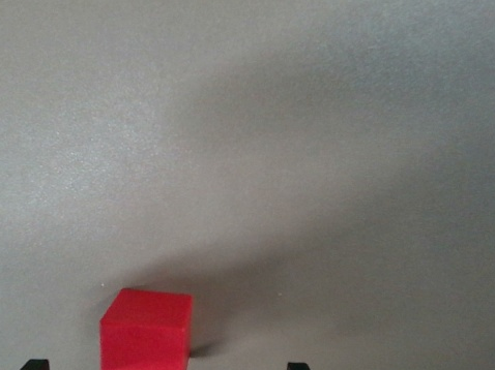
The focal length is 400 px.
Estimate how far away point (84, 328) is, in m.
0.203
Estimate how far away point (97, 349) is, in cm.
20.6
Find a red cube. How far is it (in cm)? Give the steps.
Position in the image: (145, 325)
Endpoints: (101, 340), (188, 348)
Apparent size = sqrt((188 - 101)^2 + (348 - 340)^2) = 87 px
Physical size ≈ 3.8 cm
Depth = focal length * physical size / apparent size = 400 * 3.8 / 87 = 17.5 cm
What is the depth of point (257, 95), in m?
0.169
